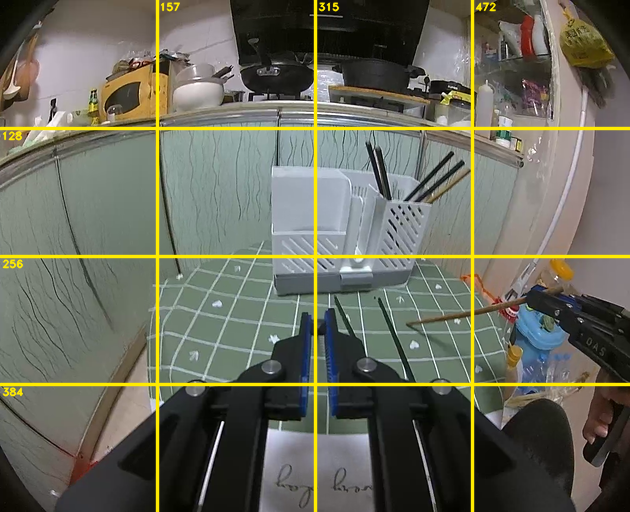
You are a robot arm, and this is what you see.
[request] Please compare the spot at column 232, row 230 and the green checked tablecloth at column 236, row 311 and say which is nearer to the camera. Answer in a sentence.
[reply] Of the spot at column 232, row 230 and the green checked tablecloth at column 236, row 311, the one in front from the camera's view is the green checked tablecloth at column 236, row 311.
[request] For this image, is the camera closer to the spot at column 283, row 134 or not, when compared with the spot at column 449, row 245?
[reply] Yes.
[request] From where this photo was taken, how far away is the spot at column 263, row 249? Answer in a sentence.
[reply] Measured from the camera, the spot at column 263, row 249 is 49.9 cm away.
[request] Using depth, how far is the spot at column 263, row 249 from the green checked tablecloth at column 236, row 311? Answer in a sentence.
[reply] Between the spot at column 263, row 249 and the green checked tablecloth at column 236, row 311, the distance is 18.7 cm.
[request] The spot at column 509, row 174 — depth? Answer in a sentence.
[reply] The depth of the spot at column 509, row 174 is 64.4 cm.
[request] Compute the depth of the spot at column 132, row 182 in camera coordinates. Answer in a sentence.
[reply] Relative to the camera, the spot at column 132, row 182 sits at a depth of 58.7 cm.
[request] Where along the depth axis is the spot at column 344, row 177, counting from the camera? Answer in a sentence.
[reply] In this image, the depth of the spot at column 344, row 177 is roughly 32.3 cm.
